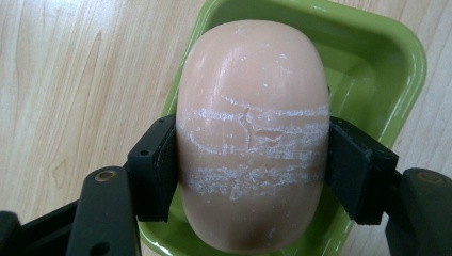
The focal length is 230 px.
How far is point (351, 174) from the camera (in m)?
0.07
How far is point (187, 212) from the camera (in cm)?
7.9
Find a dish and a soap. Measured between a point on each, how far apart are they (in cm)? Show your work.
Dish: at (409, 64), depth ≈ 8.1 cm
Soap: at (252, 132), depth ≈ 6.5 cm
Offset in the image plane ≈ 6.2 cm
Depth offset = 8.1 - 6.5 = 1.6 cm
Total distance = √(offset in the image plane² + depth offset²) = √(6.2² + 1.6²) = 6.4 cm
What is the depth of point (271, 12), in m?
0.09
